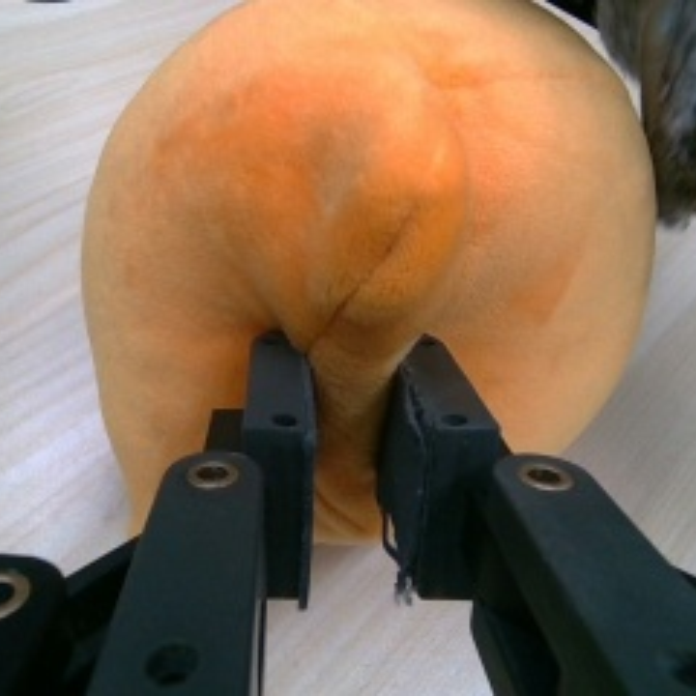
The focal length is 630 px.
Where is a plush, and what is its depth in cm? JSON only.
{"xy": [372, 181], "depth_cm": 8.0}
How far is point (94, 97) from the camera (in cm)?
26.9
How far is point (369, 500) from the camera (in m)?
0.105
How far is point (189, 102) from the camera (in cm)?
9.0
